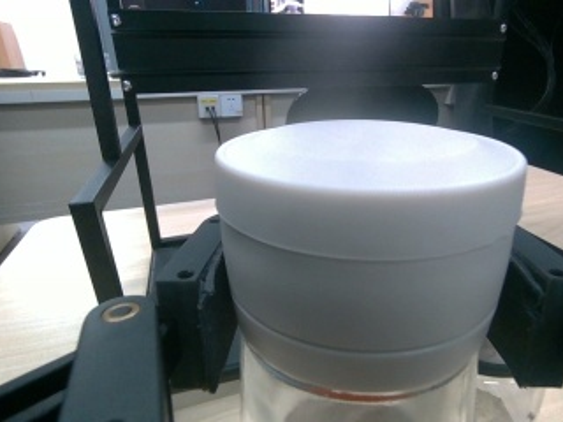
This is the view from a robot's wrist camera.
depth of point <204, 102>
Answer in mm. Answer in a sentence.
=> Point <204, 102> has a depth from the camera of 1641 millimeters.
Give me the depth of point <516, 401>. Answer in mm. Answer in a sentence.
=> Point <516, 401> sits 212 millimeters from the camera.
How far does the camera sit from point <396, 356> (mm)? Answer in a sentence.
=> The estimated depth of point <396, 356> from the camera is 66 millimeters.
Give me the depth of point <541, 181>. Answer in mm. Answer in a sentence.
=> Point <541, 181> has a depth from the camera of 683 millimeters.
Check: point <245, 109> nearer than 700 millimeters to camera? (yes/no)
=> No
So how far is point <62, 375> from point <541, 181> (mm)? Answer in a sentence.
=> The real-world distance between point <62, 375> and point <541, 181> is approximately 816 millimeters.
